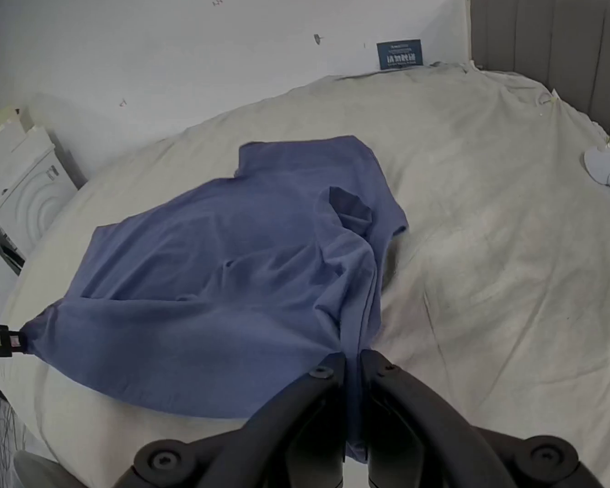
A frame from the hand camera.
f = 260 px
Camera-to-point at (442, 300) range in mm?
200 millimetres
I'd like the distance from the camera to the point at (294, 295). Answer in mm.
233 millimetres
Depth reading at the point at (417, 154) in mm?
332 millimetres
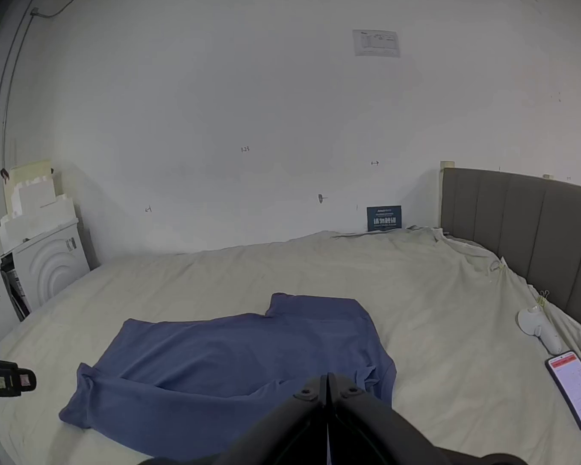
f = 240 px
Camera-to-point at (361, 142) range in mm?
1084 millimetres
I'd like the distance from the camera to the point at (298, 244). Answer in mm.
1076 millimetres
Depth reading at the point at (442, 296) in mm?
478 millimetres
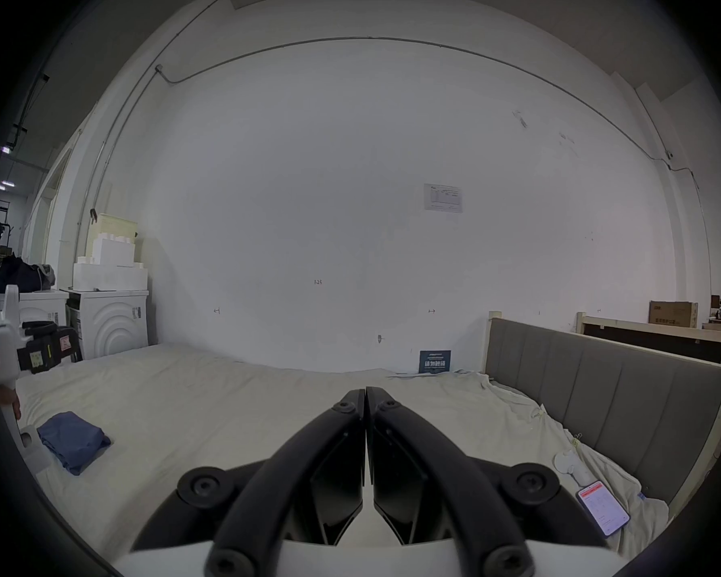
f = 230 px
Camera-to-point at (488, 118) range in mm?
1170 millimetres
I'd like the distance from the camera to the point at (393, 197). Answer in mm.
1199 millimetres
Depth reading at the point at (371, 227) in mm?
1202 millimetres
